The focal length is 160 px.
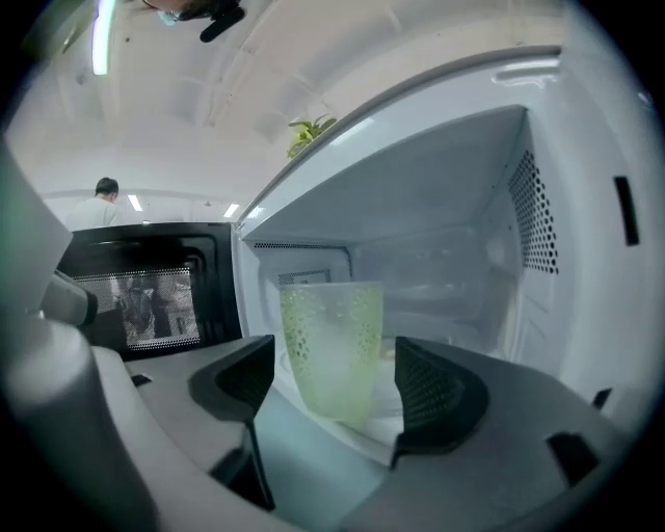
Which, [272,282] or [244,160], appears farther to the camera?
[244,160]

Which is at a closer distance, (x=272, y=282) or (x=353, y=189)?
(x=353, y=189)

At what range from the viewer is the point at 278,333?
0.768 feet

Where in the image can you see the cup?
[330,348]

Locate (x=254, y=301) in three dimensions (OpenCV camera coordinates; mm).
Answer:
(-117, 58, 212)

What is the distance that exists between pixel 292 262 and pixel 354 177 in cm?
21.4

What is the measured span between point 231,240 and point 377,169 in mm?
214

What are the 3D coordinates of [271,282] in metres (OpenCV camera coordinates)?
(-0.098, 0.031, 0.238)

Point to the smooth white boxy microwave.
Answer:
(582, 261)

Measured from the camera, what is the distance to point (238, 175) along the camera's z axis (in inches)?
92.04

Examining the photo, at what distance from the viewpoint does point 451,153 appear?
61mm

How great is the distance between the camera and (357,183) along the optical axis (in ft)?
0.32

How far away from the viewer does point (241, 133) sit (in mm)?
2167

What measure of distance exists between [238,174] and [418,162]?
3241 mm

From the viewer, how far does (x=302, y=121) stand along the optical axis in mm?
178

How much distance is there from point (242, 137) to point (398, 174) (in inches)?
139.78

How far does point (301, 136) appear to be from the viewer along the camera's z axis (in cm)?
18.7

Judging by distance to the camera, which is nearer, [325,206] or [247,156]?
[325,206]

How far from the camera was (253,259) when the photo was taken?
215 mm
